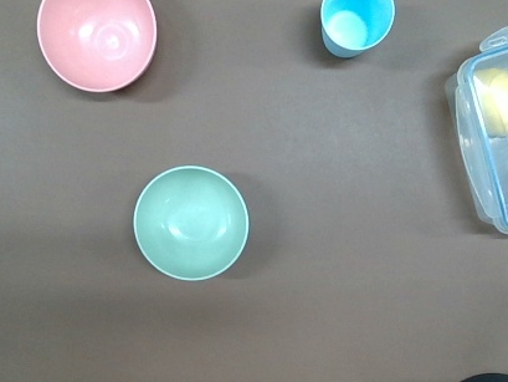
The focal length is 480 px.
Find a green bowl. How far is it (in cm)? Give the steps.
Location: (190, 214)
Edge pixels: (150, 182), (231, 263)
Span in the image = √((231 − 150)² + (263 − 182)²) = 115 px
Real span ≈ 13.6 cm
Depth = focal length × real span ÷ span in the image = 480 × 13.6 ÷ 115 = 56.8 cm
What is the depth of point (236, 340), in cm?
64.0
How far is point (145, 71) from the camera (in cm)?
59.1
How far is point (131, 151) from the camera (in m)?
0.607
